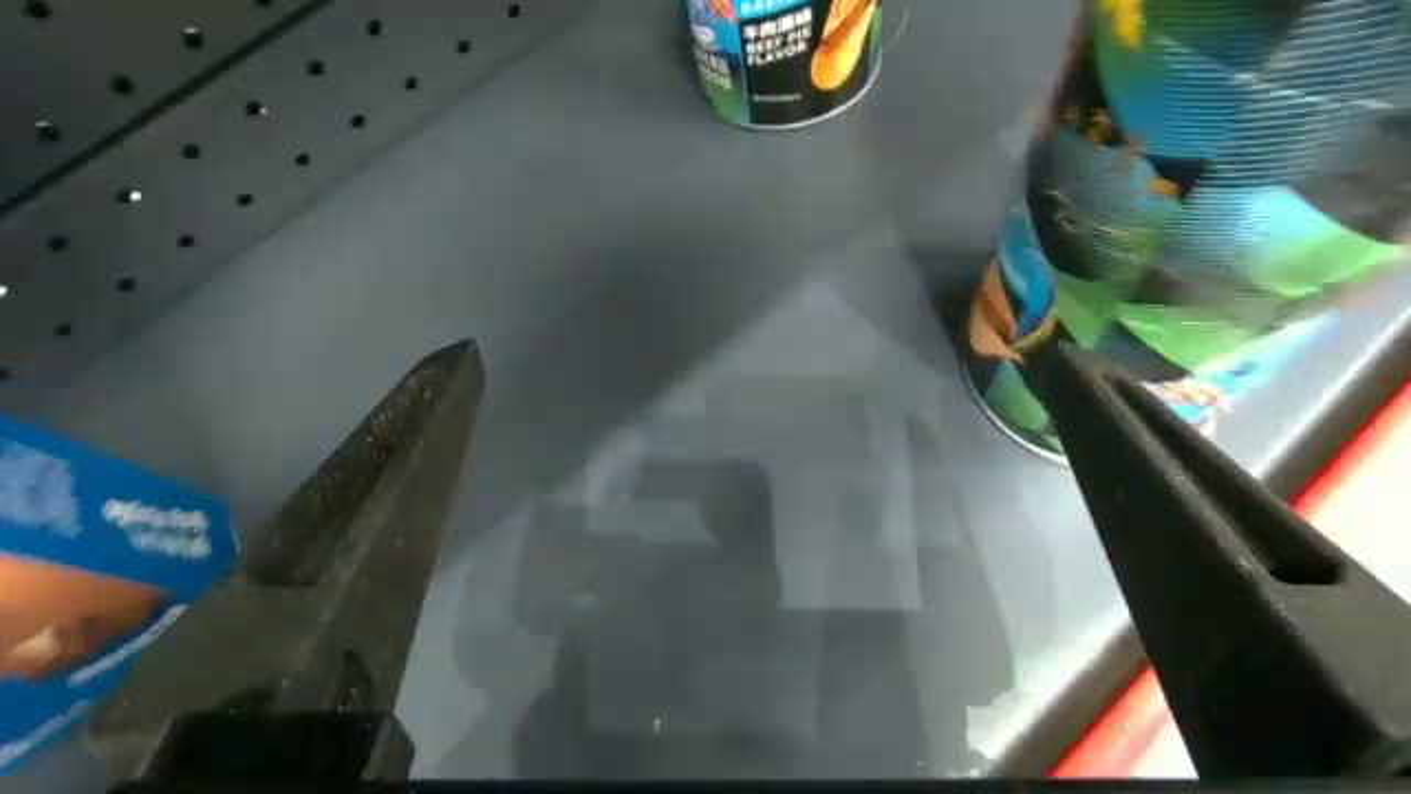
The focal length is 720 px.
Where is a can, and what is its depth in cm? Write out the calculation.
Pixel: (785, 51)
Edge pixels: (697, 63), (876, 63)
Span in the image = 876 - 697 = 179 px
True span ≈ 6.0 cm
Depth = focal length * true span / span in the image = 720 * 6.0 / 179 = 24.1 cm
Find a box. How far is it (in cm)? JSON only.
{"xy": [115, 539], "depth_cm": 16.8}
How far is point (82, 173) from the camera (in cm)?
22.2
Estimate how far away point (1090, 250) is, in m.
0.119
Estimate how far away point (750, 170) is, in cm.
24.2
